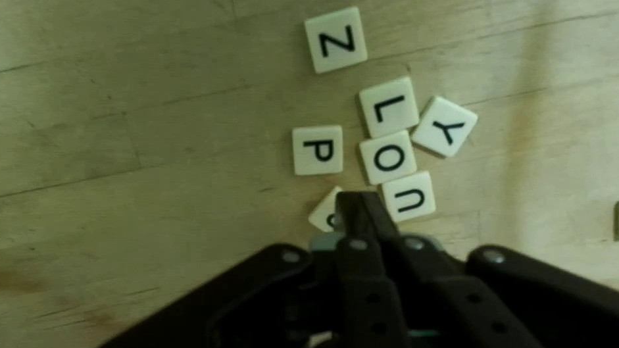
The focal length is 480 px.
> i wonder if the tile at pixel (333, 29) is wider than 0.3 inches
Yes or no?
Yes.
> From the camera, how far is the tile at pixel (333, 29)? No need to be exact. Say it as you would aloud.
Seven inches.
